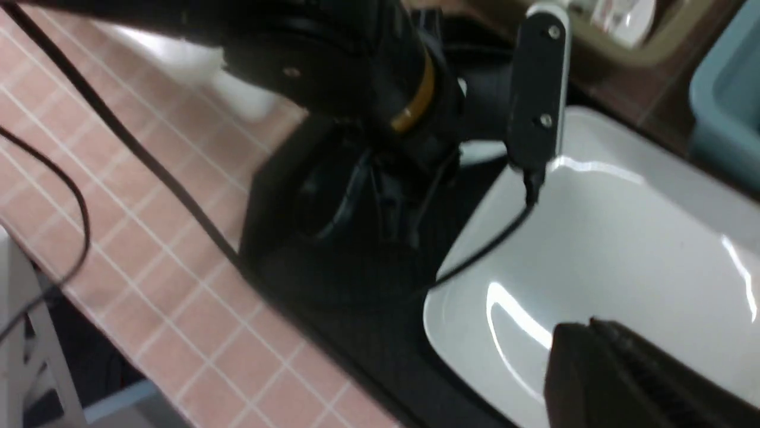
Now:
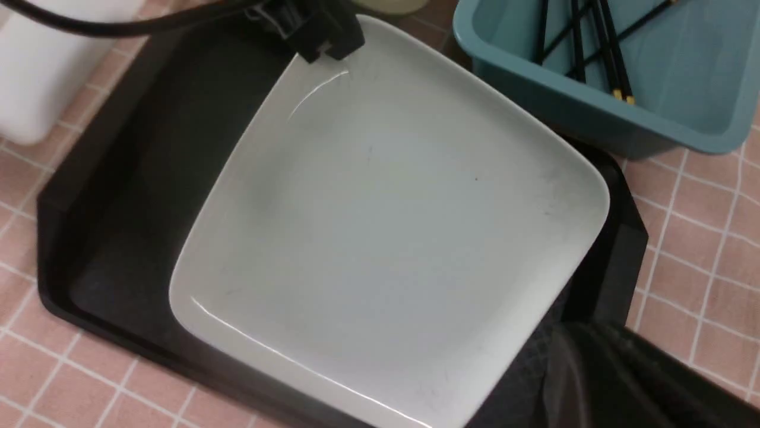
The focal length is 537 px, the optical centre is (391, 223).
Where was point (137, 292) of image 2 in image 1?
[317, 279]
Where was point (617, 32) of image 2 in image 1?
out of view
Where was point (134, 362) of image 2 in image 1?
[302, 343]
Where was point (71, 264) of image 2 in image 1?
[268, 240]
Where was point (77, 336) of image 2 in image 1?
[259, 306]
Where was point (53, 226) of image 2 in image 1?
[262, 204]
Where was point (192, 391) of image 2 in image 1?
[346, 385]
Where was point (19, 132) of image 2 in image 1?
[249, 112]
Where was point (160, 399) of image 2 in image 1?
[317, 384]
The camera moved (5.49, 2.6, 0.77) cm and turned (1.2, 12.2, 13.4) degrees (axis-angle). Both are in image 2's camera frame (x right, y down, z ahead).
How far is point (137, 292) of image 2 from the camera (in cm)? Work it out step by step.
Same point in image 1: (317, 279)
Lens distortion: small
Corrected for the turn = (317, 279) rotated by (-1.2, -12.2, -13.4) degrees = (213, 324)
Shift in x = 213 - 137 = 76 px
Pixels from centre = 213 - 391 = -178 px
Depth = (focal length * move right - pixels from centre * move ahead) / shift = (537 * 5.49 - (-178) * 0.77) / 76 = (2948.13 - (-137.06)) / 76 = 3085.19 / 76 = 40.6 cm
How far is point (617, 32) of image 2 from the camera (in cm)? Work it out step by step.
Same point in image 1: out of view, so can't triangulate
Depth by eye ~ 51.9 cm
